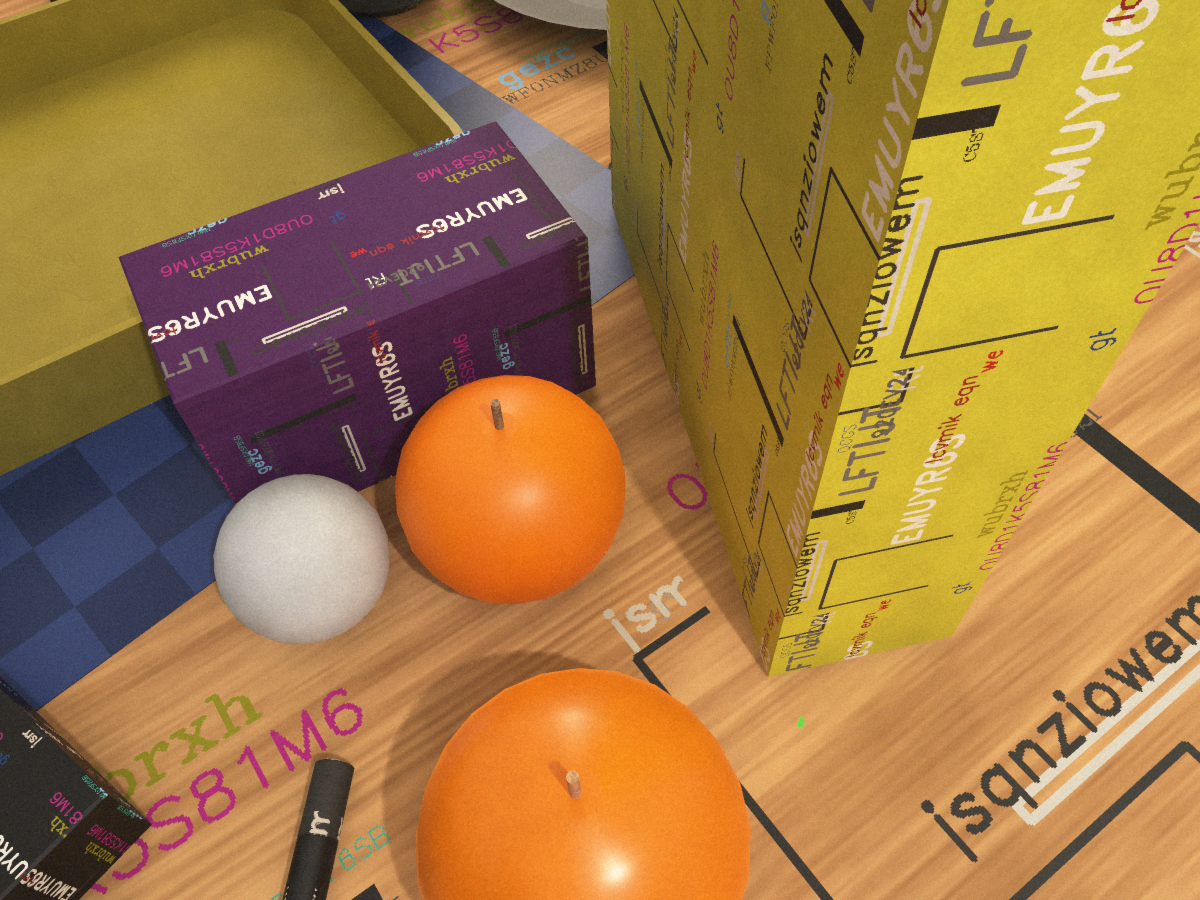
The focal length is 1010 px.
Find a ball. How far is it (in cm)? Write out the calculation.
Location: (301, 559)
Edges: (214, 559), (389, 559)
Apparent size = 389 - 214 = 175 px
Real size: about 4.6 cm
Distance from the camera = focal length * real size / apparent size = 1010 * 4.6 / 175 = 26.5 cm
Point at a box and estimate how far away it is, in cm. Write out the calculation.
Location: (365, 309)
Edges: (172, 397), (587, 248)
Apparent size = sqrt((587 - 172)^2 + (397 - 248)^2) = 441 px
Real size: about 12.1 cm
Distance from the camera = focal length * real size / apparent size = 1010 * 12.1 / 441 = 27.7 cm
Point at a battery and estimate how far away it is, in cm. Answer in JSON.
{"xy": [319, 831], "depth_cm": 25.6}
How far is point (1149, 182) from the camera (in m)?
0.151
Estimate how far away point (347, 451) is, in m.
0.308
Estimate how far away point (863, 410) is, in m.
0.185
